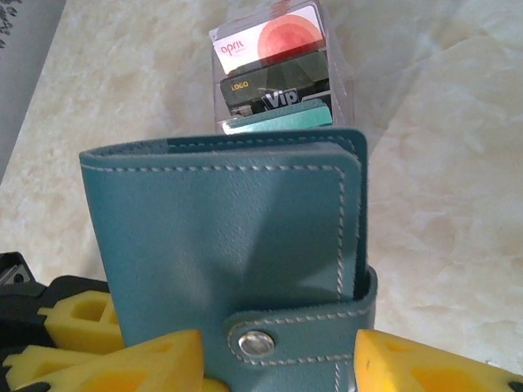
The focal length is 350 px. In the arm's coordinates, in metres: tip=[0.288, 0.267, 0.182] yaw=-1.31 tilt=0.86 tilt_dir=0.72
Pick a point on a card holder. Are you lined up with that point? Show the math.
Card holder: pixel (230, 236)
Spot straight below the gripper: (287, 346)
Error right in the image: about -0.003 m
Error up in the image: about 0.027 m
Image right, in the arm's axes = (cos(yaw), sin(yaw)) = (cos(-1.31), sin(-1.31)) = (0.258, -0.966)
Image up, in the arm's axes = (-sin(yaw), cos(yaw)) = (0.966, 0.258)
Move = error right * image right + error up * image up = -0.003 * (0.258, -0.966) + 0.027 * (0.966, 0.258) = (0.025, 0.010) m
Target = tip + move = (0.288, 0.267) + (0.025, 0.010) = (0.313, 0.277) m
Distance to move = sqrt(0.025^2 + 0.010^2) = 0.027 m
Lined up (within 0.02 m)? 0.027 >= 0.02, so no
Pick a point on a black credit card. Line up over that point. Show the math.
Black credit card: pixel (278, 85)
Spot straight below the gripper: (287, 346)
Error right in the image: about -0.058 m
Error up in the image: about 0.182 m
Image right, in the arm's axes = (cos(yaw), sin(yaw)) = (cos(-1.31), sin(-1.31)) = (0.258, -0.966)
Image up, in the arm's axes = (-sin(yaw), cos(yaw)) = (0.966, 0.258)
Move = error right * image right + error up * image up = -0.058 * (0.258, -0.966) + 0.182 * (0.966, 0.258) = (0.161, 0.103) m
Target = tip + move = (0.288, 0.267) + (0.161, 0.103) = (0.449, 0.370) m
Distance to move = sqrt(0.161^2 + 0.103^2) = 0.191 m
Lined up before moving (within 0.02 m)? 0.191 >= 0.02, so no
